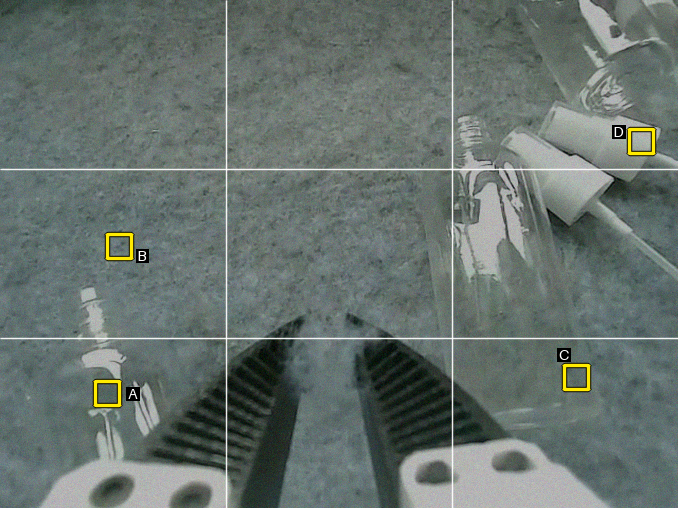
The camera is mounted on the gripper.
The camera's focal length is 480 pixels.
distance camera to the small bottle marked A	16.9 centimetres
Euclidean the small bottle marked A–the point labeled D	21.9 centimetres
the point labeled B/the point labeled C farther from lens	the point labeled B
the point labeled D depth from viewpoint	18.4 centimetres
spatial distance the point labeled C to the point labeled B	18.0 centimetres
